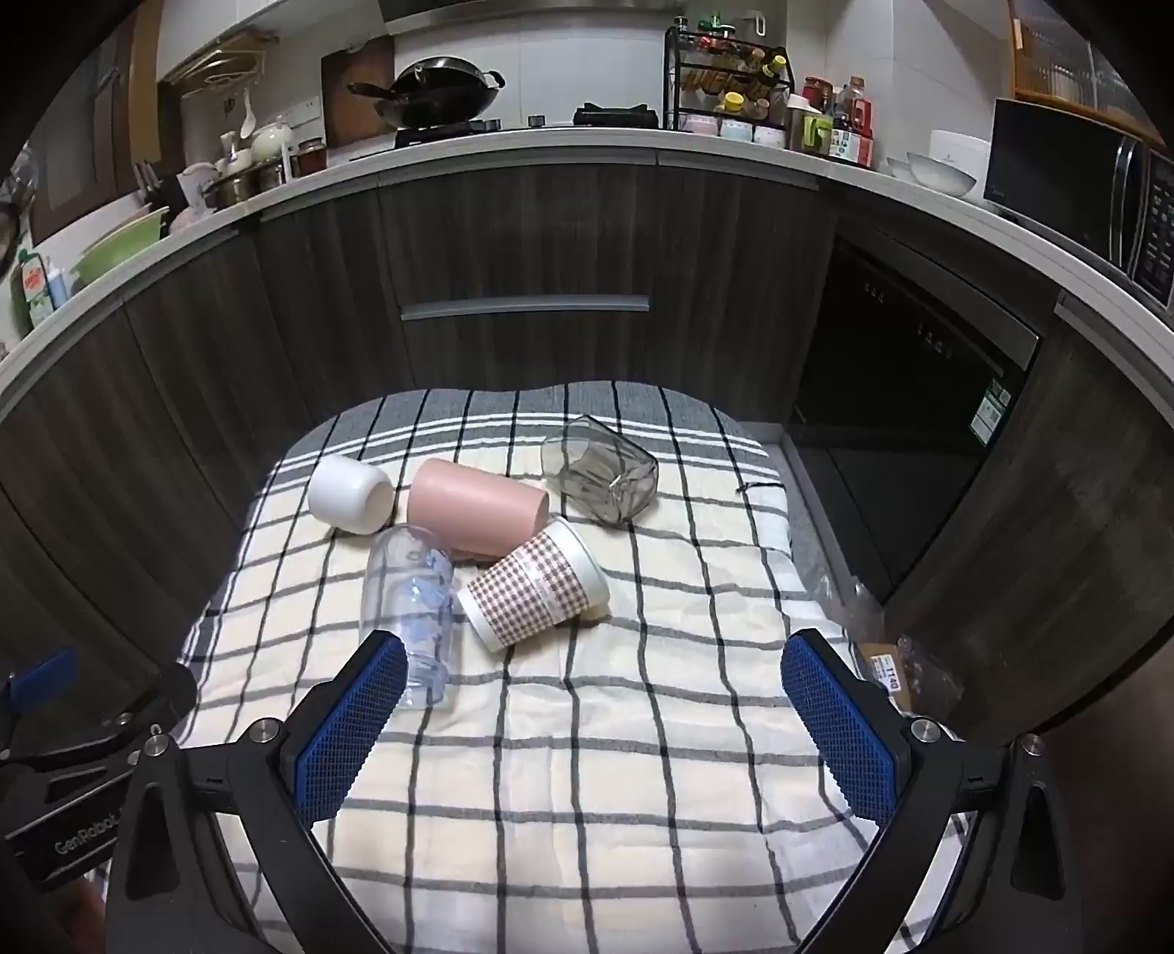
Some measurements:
Starting your eye at the white cup located at [348, 494] in the image and moving it to the brown houndstooth cup located at [552, 577], does your gaze move left or right?
right

Copying the photo's arrangement of the brown houndstooth cup located at [552, 577] and the white cup located at [348, 494] onto a shelf, which side would the white cup located at [348, 494] occupy, right or left?
left

